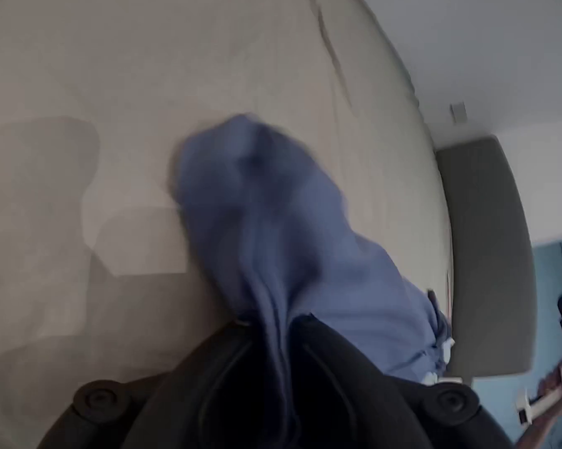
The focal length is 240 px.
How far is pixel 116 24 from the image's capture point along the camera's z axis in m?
0.07

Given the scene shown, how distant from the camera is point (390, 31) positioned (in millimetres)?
850

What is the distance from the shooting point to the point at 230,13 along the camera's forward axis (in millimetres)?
123

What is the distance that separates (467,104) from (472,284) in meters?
1.08

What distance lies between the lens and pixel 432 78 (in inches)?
39.55

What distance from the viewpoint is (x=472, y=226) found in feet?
3.46

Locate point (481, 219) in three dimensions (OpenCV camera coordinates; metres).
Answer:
(1.130, 0.001, 1.027)

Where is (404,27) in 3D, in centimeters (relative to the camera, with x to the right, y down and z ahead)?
(63.6, -98.2, 80.2)

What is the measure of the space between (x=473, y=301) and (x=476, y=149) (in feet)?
3.24

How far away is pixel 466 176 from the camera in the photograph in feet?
3.87

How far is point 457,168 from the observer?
1.25m

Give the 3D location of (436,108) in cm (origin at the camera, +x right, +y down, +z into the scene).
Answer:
(100.2, -71.6, 117.3)

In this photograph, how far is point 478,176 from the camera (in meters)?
1.12

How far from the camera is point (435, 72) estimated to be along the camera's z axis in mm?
961
